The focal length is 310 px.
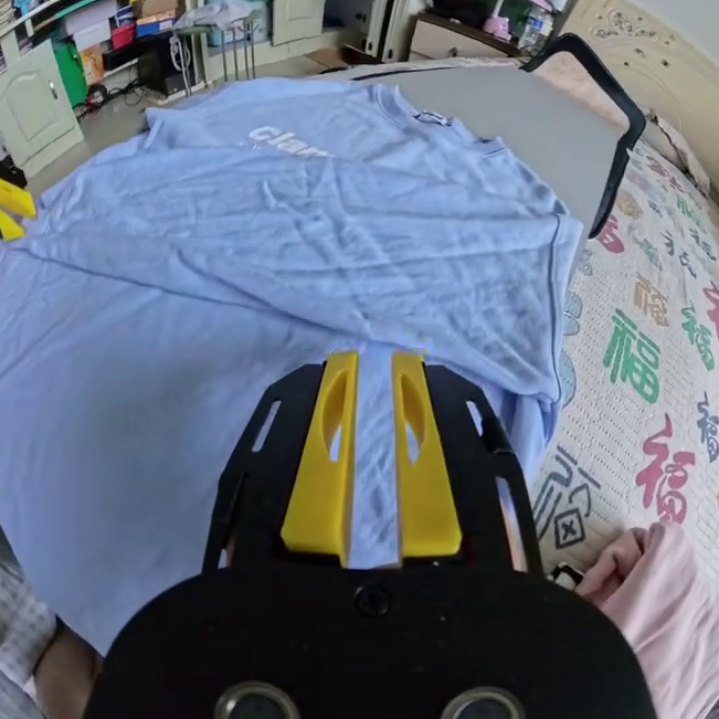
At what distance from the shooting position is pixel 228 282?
0.789 feet

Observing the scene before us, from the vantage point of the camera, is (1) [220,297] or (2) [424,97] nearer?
(1) [220,297]

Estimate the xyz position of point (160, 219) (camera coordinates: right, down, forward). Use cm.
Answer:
(-20.3, -14.1, 26.0)

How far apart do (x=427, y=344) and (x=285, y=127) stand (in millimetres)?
354

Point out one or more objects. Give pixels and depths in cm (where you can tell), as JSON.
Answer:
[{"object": "shirt", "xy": [287, 244], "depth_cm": 26.3}, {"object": "patterned bed cover", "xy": [686, 344]}, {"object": "pink garment", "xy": [675, 620]}, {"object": "black strap", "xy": [637, 122]}]

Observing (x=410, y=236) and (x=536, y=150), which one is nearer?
(x=410, y=236)

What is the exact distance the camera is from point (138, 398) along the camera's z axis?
19.6 cm

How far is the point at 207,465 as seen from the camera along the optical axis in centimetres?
18.6

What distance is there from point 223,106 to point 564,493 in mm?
655

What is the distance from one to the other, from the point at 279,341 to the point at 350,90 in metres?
0.481

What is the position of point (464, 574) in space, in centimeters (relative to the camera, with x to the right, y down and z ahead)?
(1.9, 3.9, 4.6)

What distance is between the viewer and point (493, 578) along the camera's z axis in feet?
0.147

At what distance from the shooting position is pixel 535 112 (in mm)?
557

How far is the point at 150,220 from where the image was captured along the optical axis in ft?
0.848

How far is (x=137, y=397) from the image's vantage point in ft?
0.643

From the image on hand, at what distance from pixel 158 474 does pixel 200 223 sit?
22.4 centimetres

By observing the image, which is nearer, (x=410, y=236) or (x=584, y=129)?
(x=410, y=236)

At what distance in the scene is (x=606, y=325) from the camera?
0.995 feet
